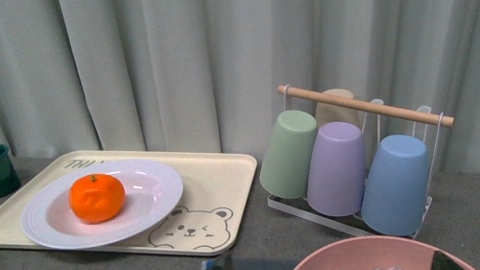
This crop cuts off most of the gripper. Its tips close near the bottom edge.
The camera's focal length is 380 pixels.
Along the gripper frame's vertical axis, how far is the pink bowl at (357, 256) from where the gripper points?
7.9 in down

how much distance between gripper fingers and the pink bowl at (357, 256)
Approximately 12.1 in

